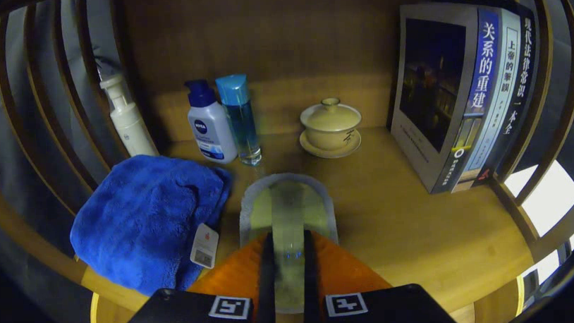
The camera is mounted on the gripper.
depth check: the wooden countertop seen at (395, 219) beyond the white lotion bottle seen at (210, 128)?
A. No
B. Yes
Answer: A
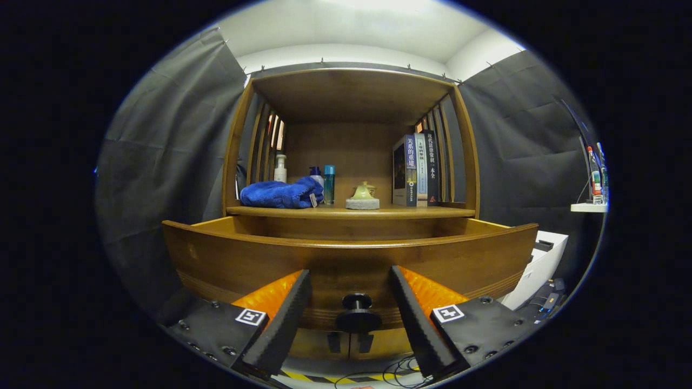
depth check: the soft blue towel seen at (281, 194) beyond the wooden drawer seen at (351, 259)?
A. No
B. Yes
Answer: B
